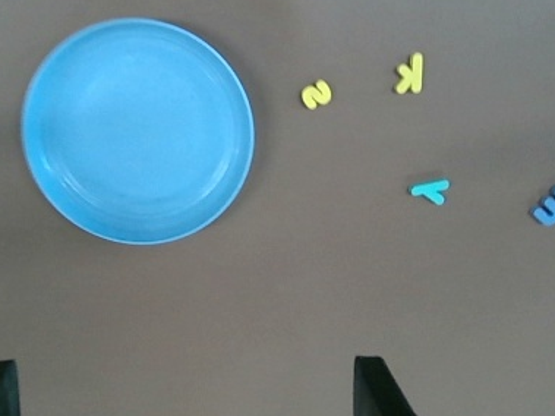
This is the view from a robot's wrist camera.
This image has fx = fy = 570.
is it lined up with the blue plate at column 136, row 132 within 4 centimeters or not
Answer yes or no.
no

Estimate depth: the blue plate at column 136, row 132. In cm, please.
50.4 centimeters from the camera.

